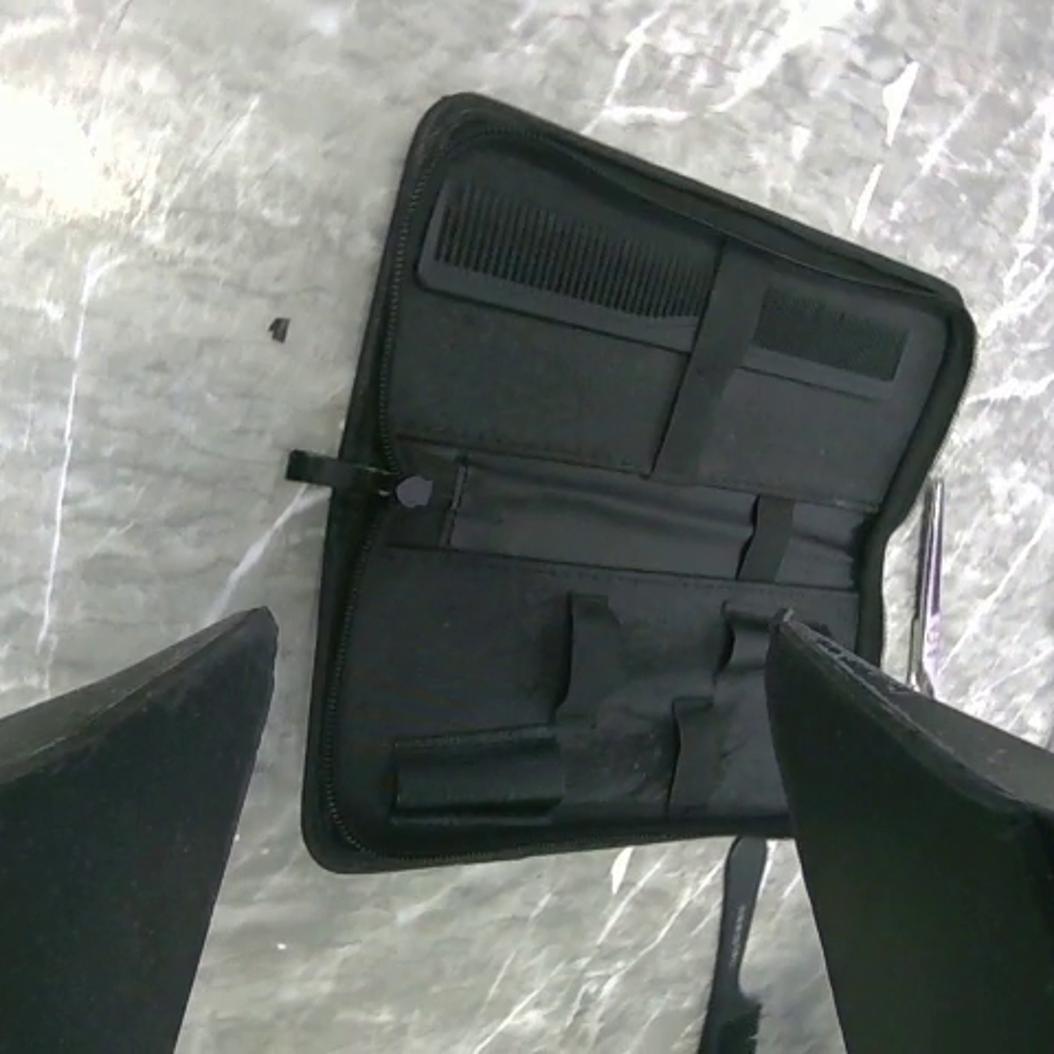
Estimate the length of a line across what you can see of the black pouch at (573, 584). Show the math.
Physical size ≈ 21.1 cm
Edges: (467, 860), (724, 196)
Size in the image = sqrt((724 - 467)^2 + (860 - 196)^2) = 712 px
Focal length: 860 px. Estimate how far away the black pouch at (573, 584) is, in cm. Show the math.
Depth = focal length * physical size / size in the image = 860 * 21.1 / 712 = 25.5 cm
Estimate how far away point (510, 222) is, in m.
0.23
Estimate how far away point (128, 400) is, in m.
0.21
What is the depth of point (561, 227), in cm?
23.7
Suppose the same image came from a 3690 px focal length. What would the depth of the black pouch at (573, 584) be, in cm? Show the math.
Depth = focal length * physical size / size in the image = 3690 * 21.1 / 712 = 109.4 cm
